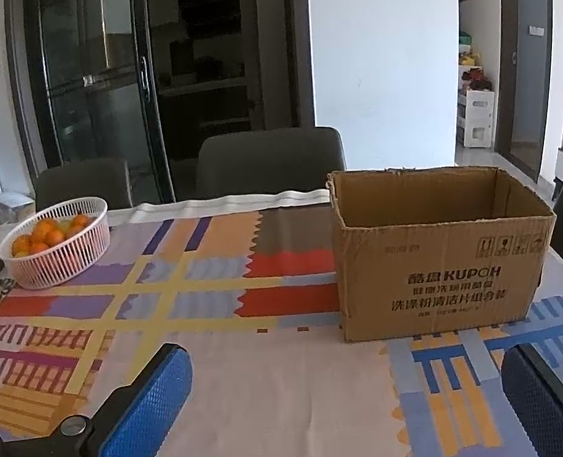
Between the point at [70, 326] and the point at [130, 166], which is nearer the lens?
The point at [70, 326]
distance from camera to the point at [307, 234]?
~0.65 meters
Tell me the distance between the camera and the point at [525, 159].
~2.94 meters
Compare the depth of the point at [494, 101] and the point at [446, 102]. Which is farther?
The point at [494, 101]
